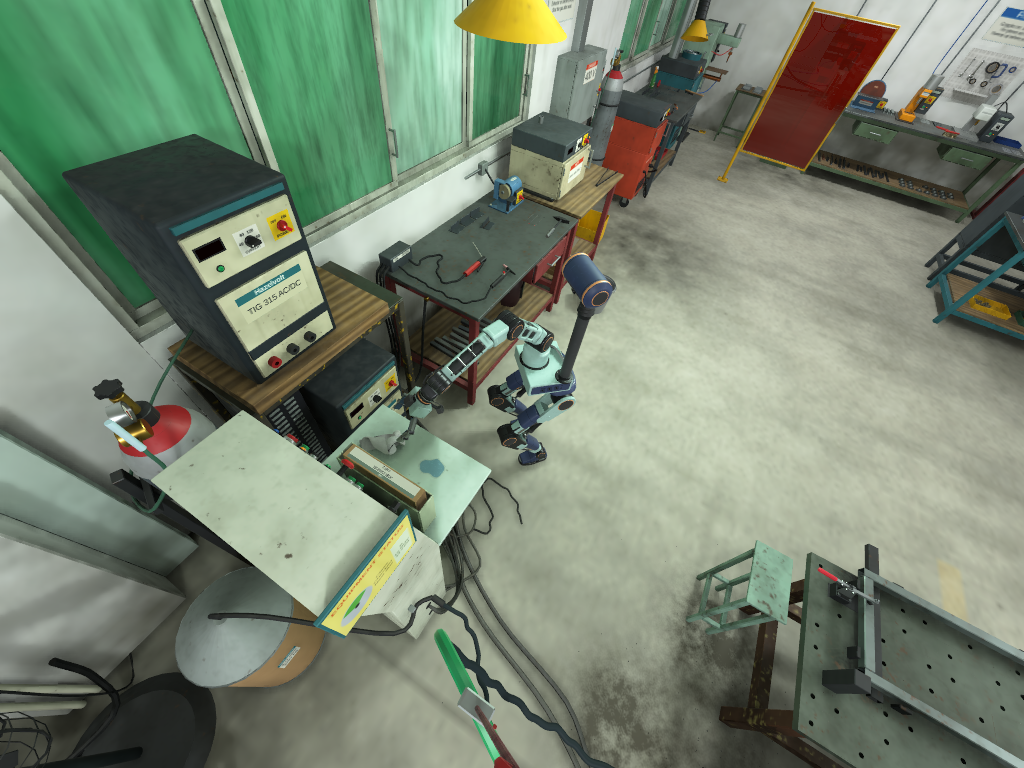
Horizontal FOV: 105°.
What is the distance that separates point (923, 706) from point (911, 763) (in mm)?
178

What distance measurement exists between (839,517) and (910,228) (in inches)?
203.08

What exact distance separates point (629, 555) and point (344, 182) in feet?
8.285

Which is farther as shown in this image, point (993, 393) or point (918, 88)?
point (918, 88)

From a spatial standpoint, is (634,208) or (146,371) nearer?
(146,371)

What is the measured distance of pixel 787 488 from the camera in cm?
263.2

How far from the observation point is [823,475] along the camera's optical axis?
107.26 inches

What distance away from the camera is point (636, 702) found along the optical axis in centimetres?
184.3

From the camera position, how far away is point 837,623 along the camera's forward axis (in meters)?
1.513

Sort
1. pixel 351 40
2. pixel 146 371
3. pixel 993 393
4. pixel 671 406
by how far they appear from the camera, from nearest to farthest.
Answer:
1. pixel 146 371
2. pixel 351 40
3. pixel 671 406
4. pixel 993 393

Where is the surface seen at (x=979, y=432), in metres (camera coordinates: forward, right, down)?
(3.125, 3.723, 0.386)

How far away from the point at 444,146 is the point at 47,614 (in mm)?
2869

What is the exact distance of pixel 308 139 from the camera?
5.618ft

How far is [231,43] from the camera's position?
1.321 meters

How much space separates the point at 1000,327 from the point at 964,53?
405.7cm

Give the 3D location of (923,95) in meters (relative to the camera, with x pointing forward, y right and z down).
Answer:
(5.071, 5.318, -3.728)

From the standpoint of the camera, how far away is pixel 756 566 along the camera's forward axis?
5.558ft

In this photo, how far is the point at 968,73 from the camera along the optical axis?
5086mm

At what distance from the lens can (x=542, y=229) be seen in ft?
8.827

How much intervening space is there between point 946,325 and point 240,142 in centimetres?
599.5

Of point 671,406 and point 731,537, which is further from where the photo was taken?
point 671,406

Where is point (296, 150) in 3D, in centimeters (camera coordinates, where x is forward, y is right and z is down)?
(168.9, -92.8, -100.5)

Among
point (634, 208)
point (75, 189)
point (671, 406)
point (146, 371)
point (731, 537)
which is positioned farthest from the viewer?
point (634, 208)
